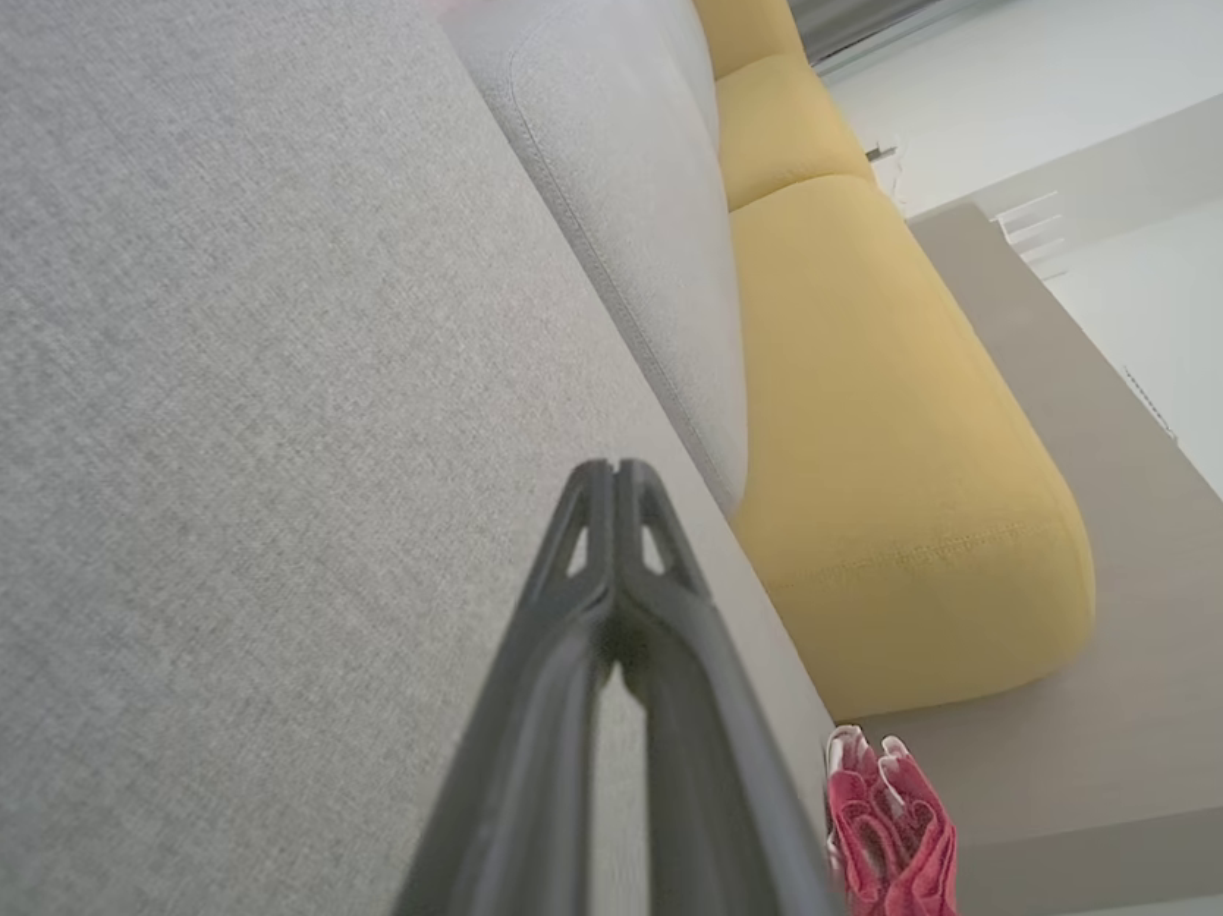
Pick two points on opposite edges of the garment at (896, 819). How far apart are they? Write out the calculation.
Real size ≈ 7.9 cm
Opposite edges: (827, 821), (949, 819)
Apparent size = sqrt((949 - 827)^2 + (821 - 819)^2) = 122 px
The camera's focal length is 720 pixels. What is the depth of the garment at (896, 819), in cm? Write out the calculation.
Depth = focal length * real size / apparent size = 720 * 7.9 / 122 = 46.6 cm
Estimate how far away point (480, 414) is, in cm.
26.5
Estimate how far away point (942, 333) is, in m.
1.026
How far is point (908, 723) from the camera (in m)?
0.931
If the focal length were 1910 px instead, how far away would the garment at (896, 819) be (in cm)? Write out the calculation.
Depth = focal length * real size / apparent size = 1910 * 7.9 / 122 = 123.7 cm
